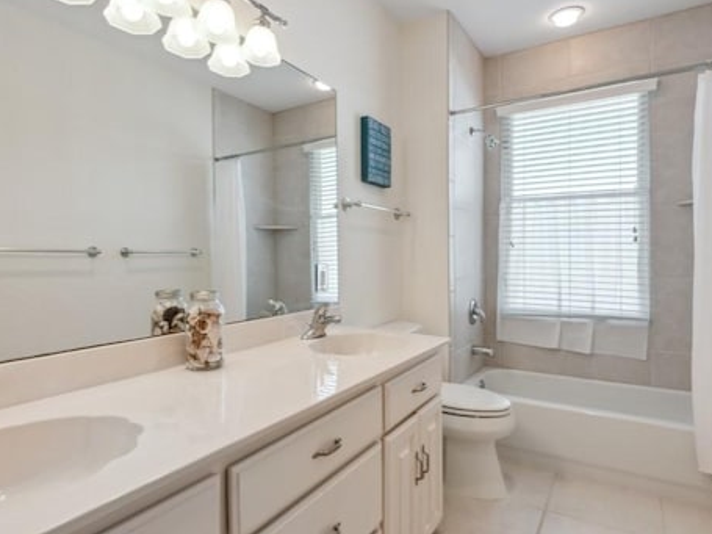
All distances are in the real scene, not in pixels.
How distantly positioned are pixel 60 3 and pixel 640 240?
2.96 m

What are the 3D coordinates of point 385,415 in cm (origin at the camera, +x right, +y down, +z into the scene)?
(8, 44, 129)

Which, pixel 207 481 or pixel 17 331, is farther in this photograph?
pixel 17 331

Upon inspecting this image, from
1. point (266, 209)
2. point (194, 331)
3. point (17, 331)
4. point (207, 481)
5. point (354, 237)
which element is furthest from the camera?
point (354, 237)

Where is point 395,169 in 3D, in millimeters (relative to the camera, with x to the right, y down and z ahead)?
(218, -561, 2486)

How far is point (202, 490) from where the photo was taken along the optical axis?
72cm

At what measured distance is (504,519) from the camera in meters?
1.90

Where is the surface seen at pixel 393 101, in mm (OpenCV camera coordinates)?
(211, -965, 2498)

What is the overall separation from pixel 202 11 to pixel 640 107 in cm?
255

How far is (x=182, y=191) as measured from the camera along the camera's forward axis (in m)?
1.32

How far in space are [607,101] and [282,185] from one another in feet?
7.12

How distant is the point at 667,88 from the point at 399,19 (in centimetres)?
160

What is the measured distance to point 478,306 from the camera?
2.90 meters

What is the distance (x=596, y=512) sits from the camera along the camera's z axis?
6.43ft

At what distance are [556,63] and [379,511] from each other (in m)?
2.86

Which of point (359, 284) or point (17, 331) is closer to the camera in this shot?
point (17, 331)

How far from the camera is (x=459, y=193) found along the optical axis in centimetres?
261

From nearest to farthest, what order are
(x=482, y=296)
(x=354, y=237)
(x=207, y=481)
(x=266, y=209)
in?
(x=207, y=481) → (x=266, y=209) → (x=354, y=237) → (x=482, y=296)

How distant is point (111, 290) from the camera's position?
1.13 metres

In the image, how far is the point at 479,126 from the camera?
297 centimetres

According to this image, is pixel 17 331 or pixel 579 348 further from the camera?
pixel 579 348

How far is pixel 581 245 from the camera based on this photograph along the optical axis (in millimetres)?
2790

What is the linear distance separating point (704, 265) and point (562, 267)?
2.97 ft
